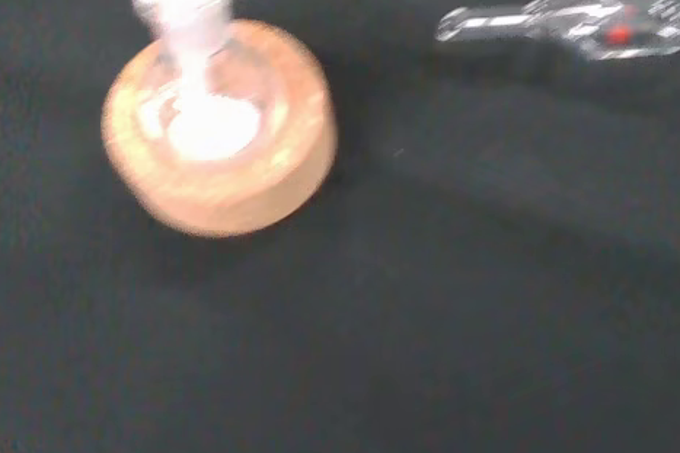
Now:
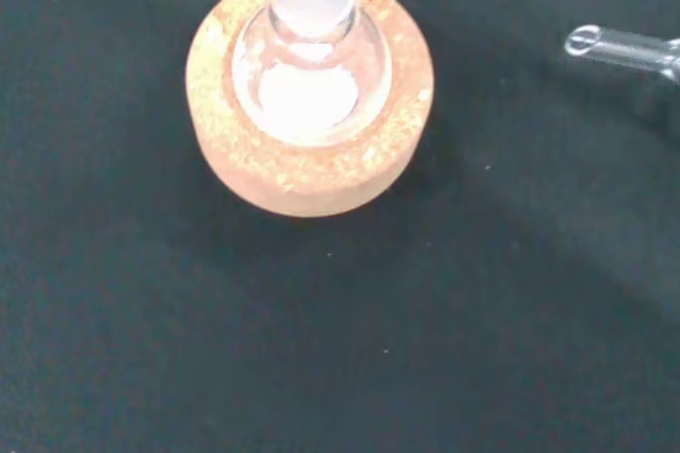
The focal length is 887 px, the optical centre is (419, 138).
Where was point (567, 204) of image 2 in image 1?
[475, 164]
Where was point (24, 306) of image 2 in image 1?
[12, 371]
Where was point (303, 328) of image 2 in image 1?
[264, 327]
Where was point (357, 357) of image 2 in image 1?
[317, 339]
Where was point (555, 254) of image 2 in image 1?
[475, 208]
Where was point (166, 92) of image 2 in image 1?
[102, 163]
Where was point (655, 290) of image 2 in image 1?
[571, 215]
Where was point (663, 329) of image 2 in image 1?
[586, 246]
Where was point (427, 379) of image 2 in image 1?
[384, 342]
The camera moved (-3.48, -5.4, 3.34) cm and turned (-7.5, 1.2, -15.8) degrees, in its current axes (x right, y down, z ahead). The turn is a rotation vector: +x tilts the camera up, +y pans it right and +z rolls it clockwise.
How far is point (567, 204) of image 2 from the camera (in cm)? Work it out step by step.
Same point in image 1: (475, 164)
Lens distortion: small
With the camera's turn undone = (475, 164) rotated by (7.5, -1.2, 15.8) degrees = (463, 61)
Shift in y = 61 - 204 = -143 px
Pixels from centre = 61 - 138 = -77 px
Depth = (focal length * move down - pixels from centre * move ahead) / shift = (887 * (-5.4) - (-77) * 3.34) / (-143) = (-4789.8 - (-257.18)) / (-143) = -4532.62 / (-143) = 31.7 cm
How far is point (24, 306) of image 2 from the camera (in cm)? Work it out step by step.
Same point in image 1: (12, 371)
Lens distortion: small
With the camera's turn undone = (12, 371) rotated by (7.5, -1.2, 15.8) degrees = (-35, 133)
Shift in y = 133 - 306 = -173 px
Pixels from centre = 133 - 138 = -5 px
Depth = (focal length * move down - pixels from centre * move ahead) / shift = (887 * (-5.4) - (-5) * 3.34) / (-173) = (-4789.8 - (-16.7)) / (-173) = -4773.1 / (-173) = 27.6 cm
